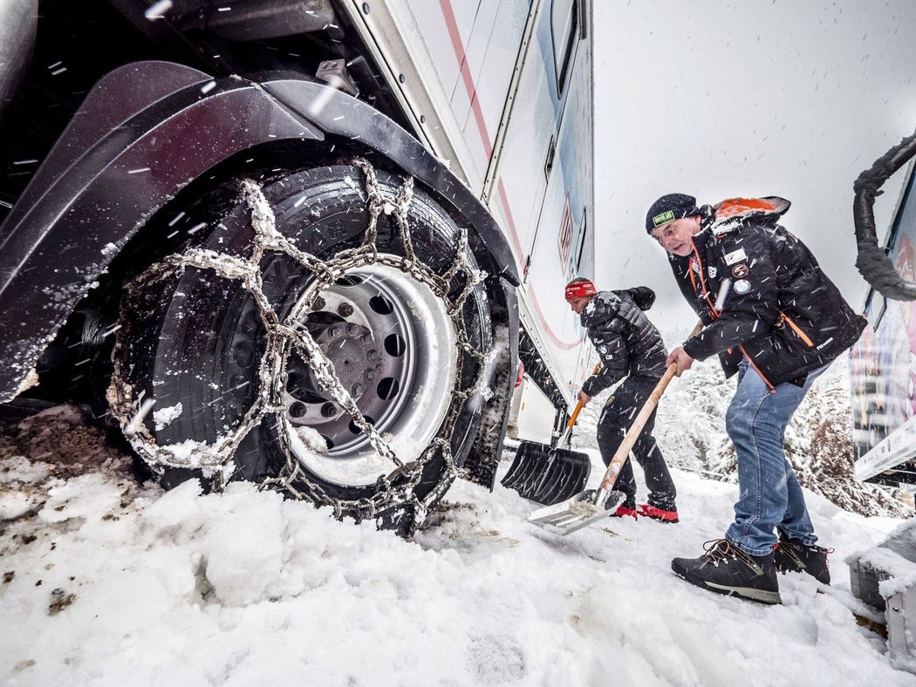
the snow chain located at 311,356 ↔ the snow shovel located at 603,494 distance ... 148.9cm
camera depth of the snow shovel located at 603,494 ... 211.3cm
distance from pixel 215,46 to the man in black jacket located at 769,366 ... 192.2cm
